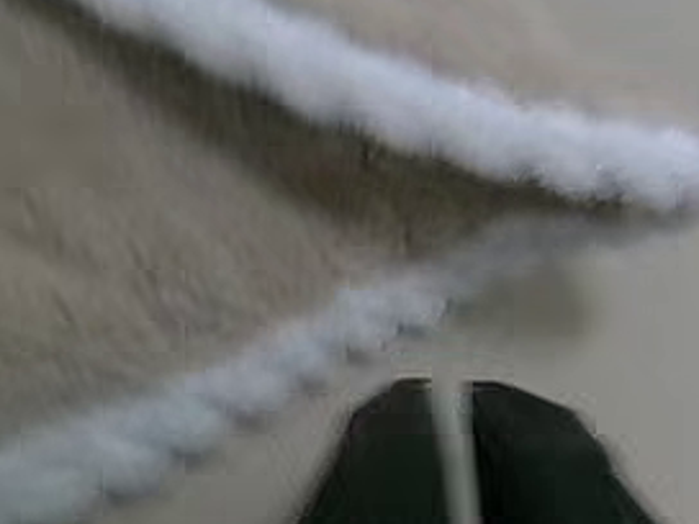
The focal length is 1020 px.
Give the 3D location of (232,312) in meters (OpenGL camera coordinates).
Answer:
(-0.011, -0.005, -0.097)

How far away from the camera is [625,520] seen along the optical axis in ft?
0.23

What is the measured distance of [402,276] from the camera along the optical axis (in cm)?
11.2

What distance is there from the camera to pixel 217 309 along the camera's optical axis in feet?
0.32

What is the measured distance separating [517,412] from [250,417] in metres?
0.03

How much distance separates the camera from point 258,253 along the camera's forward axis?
0.10 m

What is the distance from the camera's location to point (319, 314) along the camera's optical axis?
104 mm

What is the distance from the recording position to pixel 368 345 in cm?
10.9

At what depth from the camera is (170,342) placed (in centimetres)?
9.3

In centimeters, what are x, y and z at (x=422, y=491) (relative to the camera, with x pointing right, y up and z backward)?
(0.5, -1.7, -7.4)

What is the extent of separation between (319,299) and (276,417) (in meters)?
0.01

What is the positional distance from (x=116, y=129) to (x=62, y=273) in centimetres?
1.4

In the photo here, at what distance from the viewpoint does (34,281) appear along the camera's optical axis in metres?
0.09

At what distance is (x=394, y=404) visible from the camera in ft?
0.28

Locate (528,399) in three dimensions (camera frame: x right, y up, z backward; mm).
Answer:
(16, -12, -88)
